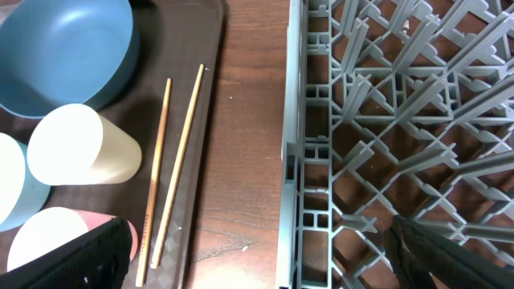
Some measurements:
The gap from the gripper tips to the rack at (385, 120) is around 22.4 cm.
